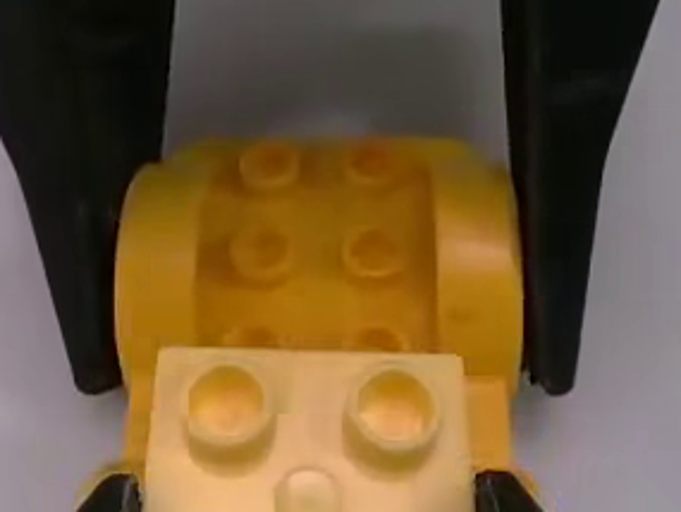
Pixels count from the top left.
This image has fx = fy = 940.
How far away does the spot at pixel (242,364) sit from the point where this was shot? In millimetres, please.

99 mm, roughly.

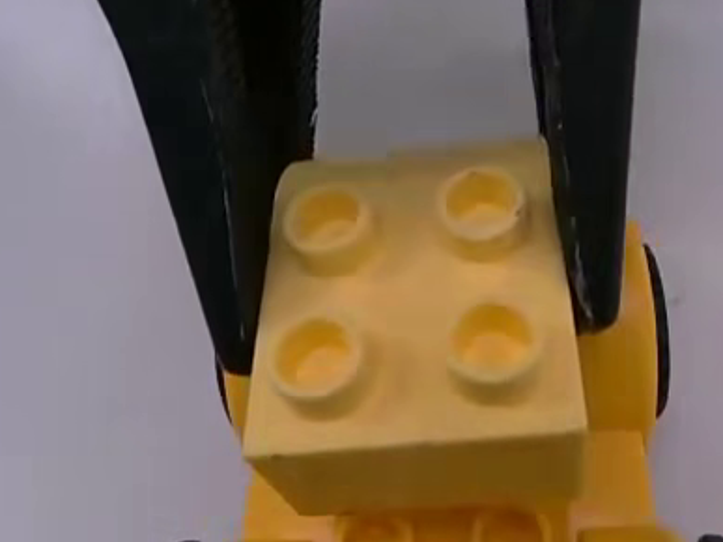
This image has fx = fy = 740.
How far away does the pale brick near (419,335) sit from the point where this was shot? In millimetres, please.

76 mm, roughly.

